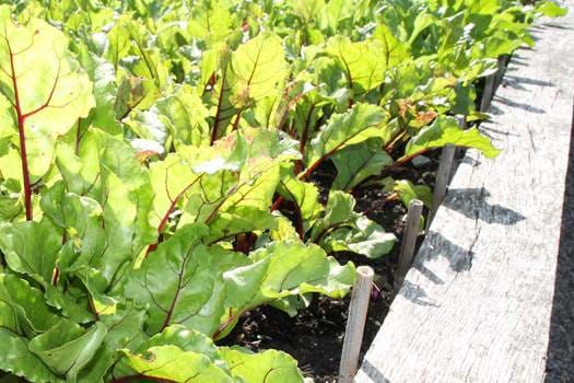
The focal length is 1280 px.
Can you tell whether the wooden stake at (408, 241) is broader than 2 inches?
no
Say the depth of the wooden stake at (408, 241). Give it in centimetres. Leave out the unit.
198.1
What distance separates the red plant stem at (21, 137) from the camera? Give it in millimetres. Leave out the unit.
1331
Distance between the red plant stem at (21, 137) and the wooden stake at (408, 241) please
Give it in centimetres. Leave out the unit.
83.8
